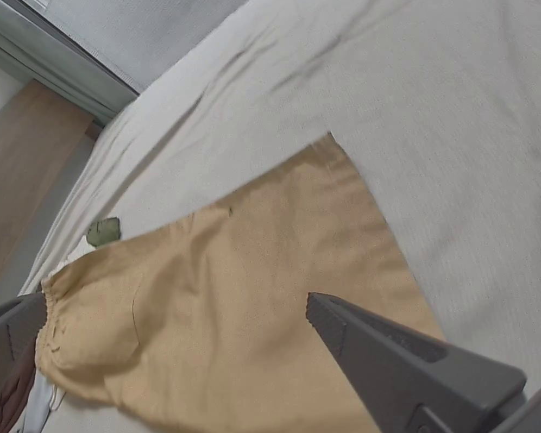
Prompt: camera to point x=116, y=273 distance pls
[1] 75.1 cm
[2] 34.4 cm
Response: [2] 34.4 cm

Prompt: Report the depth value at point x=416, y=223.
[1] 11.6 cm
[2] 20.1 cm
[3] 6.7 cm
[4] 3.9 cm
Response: [2] 20.1 cm

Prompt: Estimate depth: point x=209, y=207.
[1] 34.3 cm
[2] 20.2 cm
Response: [1] 34.3 cm

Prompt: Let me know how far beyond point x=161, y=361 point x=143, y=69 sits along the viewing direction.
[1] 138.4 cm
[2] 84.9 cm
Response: [2] 84.9 cm

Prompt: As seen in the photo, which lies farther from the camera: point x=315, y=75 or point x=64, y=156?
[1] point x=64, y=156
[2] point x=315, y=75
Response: [1] point x=64, y=156

